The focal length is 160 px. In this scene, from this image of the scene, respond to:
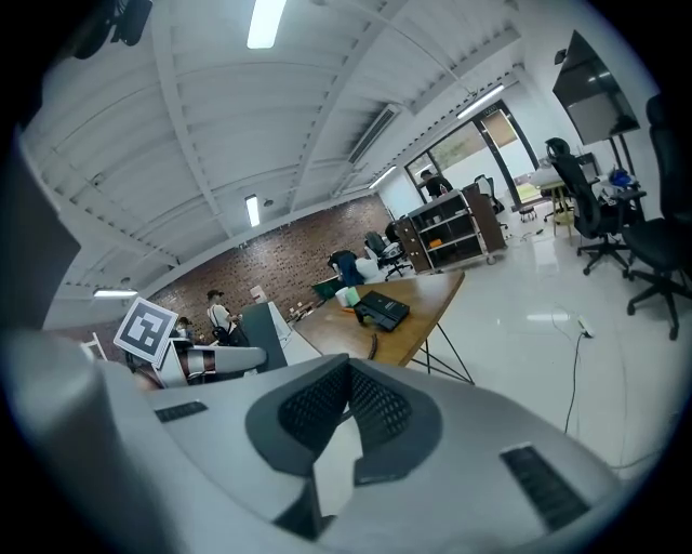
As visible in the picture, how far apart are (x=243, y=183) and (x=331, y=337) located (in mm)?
2715

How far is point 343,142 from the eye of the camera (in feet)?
7.991

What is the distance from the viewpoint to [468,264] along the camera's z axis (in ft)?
6.564

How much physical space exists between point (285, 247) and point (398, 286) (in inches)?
140.74

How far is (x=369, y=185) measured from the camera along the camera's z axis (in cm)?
464.6

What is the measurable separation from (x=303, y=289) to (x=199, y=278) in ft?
7.964

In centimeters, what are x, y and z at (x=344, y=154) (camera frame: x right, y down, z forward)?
(-8.0, -243.3, 284.8)

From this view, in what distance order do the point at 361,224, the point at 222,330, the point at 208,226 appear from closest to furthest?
the point at 222,330, the point at 208,226, the point at 361,224

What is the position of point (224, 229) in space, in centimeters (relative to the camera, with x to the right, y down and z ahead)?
(-250.9, -91.5, 278.3)

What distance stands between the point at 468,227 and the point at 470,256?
414 mm

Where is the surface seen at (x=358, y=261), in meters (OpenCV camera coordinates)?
(0.266, -0.365, 4.282)

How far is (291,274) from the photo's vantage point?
378.9 centimetres

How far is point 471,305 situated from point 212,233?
173.24 inches

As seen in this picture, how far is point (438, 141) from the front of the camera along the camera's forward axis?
298.8cm

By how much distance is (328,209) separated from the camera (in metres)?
4.432

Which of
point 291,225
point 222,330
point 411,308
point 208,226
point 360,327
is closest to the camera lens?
point 411,308

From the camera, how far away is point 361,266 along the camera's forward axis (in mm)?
4171

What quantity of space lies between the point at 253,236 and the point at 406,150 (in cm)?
441.8

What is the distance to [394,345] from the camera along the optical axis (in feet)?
1.358

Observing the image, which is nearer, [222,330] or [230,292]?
[222,330]

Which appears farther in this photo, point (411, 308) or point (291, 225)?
point (291, 225)

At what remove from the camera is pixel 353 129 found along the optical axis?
2.167 metres

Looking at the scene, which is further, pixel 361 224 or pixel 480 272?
pixel 361 224
